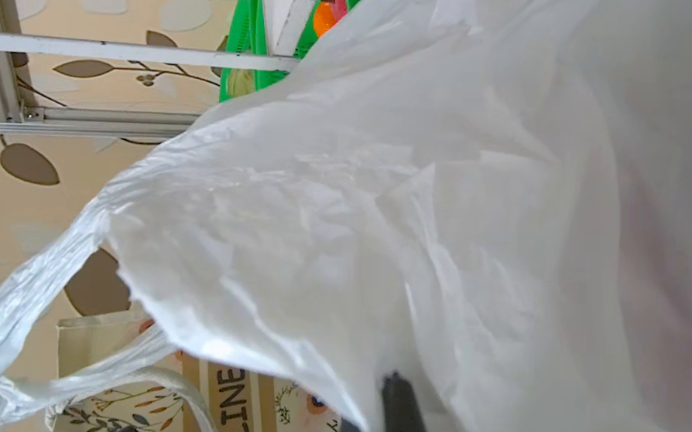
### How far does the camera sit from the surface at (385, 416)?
87 millimetres from the camera.

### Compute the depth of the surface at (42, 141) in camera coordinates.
Somewhere near 910 millimetres.

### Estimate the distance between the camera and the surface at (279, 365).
Around 111 millimetres.

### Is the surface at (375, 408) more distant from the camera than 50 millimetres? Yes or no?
Yes.

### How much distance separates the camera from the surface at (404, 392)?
Maybe 92 millimetres.

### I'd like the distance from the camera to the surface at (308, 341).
Looks like 113 millimetres.

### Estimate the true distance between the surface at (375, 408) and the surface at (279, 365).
Around 28 millimetres.

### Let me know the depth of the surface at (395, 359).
Roughly 114 millimetres.

